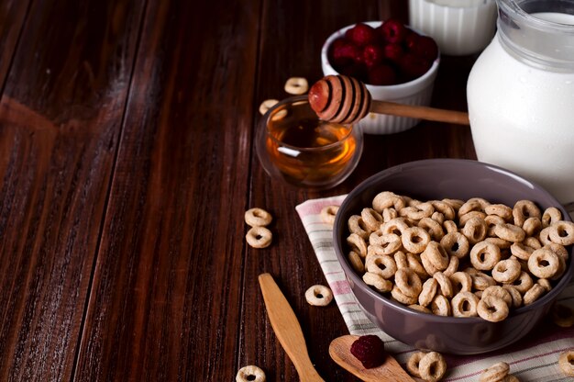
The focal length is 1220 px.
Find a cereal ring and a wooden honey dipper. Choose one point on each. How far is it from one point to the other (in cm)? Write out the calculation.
Cereal ring: at (387, 201), depth ≈ 80.6 cm
Wooden honey dipper: at (360, 103), depth ≈ 84.7 cm
Difference in the image plane ≈ 6.9 cm
Depth difference = 84.7 - 80.6 = 4.1 cm
Straight-line distance = √(difference in the image plane² + depth difference²) = √(6.9² + 4.1²) = 8.0 cm
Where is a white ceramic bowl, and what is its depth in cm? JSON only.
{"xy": [389, 92], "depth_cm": 89.6}
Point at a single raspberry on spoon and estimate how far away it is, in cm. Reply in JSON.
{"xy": [369, 351], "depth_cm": 76.0}
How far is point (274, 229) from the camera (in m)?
0.869
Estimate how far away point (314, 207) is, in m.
0.872
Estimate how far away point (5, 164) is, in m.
0.929
